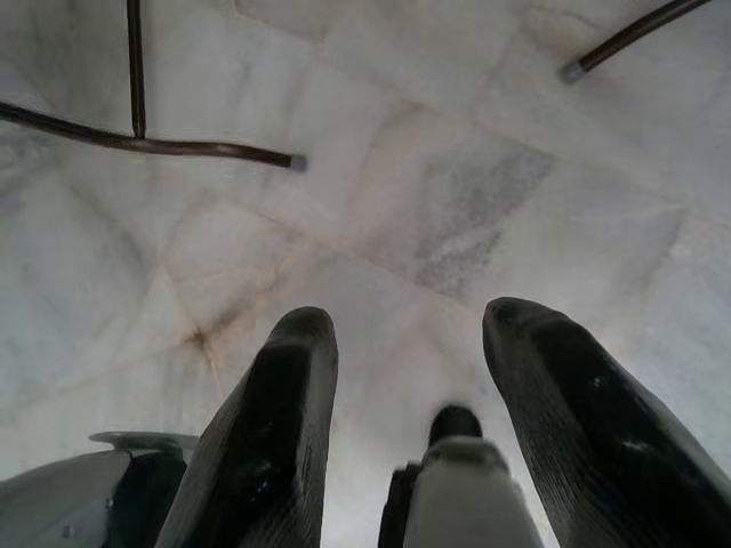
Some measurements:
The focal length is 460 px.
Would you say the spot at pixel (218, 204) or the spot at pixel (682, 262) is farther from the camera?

spot at pixel (218, 204)

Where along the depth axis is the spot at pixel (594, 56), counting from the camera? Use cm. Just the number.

61.6

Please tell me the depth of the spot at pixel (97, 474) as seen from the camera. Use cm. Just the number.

33.3

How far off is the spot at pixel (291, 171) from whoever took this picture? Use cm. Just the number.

73.1

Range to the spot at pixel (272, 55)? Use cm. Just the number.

78.9

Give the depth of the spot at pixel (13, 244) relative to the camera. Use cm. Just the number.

86.4

